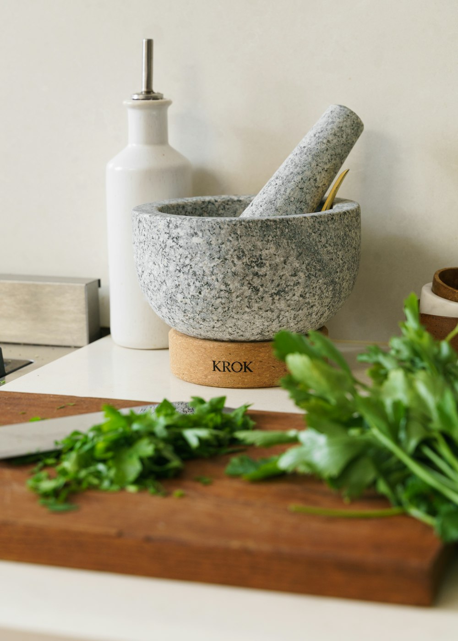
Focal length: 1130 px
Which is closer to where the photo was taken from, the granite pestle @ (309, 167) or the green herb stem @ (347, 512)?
the green herb stem
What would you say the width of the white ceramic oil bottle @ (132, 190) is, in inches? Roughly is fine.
3in
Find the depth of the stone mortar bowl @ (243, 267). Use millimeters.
805mm
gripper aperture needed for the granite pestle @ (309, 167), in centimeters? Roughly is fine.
4cm
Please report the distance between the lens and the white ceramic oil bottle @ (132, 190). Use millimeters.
927mm
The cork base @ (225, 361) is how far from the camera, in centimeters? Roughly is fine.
85cm
